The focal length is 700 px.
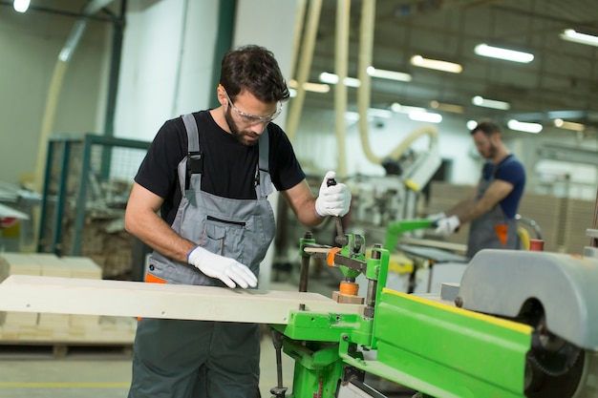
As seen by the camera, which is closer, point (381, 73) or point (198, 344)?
point (198, 344)

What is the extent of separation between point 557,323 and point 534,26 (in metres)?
9.78

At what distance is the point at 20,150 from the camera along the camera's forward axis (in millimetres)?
9922

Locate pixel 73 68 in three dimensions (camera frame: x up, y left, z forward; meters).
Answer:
(1.94, 3.35, 10.44)

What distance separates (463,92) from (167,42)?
418 inches

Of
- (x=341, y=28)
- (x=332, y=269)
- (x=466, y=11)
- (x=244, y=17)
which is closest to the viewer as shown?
(x=244, y=17)

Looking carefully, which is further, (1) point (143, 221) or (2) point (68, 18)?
(2) point (68, 18)

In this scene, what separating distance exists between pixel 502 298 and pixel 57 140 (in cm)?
556

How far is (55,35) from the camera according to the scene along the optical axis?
1000 cm

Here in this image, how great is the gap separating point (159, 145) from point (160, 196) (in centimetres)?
17

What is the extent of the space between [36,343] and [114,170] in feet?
10.1

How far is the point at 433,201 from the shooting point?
1044cm

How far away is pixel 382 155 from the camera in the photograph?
20.1m

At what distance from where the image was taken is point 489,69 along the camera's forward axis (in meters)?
13.9

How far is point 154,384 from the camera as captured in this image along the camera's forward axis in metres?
2.31

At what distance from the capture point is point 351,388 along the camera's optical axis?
2.12m

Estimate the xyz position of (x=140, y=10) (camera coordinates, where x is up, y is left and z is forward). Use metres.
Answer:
(2.16, 1.80, 8.02)

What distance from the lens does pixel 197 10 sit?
246 inches

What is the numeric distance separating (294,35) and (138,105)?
2.69 metres

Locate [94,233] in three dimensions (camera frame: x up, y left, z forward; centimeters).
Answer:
(-30, 181, 623)

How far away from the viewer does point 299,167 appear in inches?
105

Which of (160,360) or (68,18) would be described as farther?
(68,18)

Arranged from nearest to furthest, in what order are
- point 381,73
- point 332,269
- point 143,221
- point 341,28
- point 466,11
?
point 143,221 → point 341,28 → point 332,269 → point 466,11 → point 381,73
